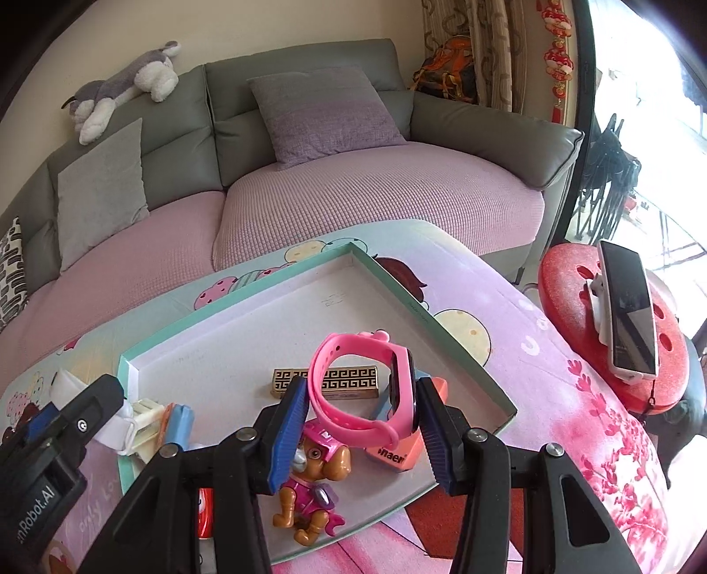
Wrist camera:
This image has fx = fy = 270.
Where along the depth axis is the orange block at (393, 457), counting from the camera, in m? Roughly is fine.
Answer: 0.15
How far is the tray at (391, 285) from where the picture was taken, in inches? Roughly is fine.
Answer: 10
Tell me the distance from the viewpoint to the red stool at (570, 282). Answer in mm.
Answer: 274
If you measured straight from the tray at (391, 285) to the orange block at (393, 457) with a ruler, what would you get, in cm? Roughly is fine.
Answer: 15
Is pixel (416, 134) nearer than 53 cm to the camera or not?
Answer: No
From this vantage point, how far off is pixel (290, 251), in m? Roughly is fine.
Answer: 0.35
